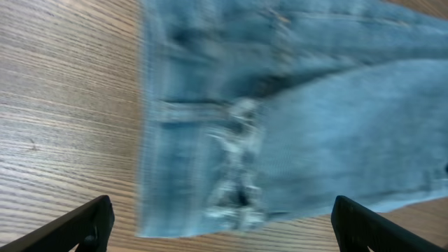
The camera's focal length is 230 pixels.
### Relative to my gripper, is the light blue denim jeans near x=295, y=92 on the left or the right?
Right

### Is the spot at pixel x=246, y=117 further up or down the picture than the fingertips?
Up

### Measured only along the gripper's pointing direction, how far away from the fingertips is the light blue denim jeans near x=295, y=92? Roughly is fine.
6 inches

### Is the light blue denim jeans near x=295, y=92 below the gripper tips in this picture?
No

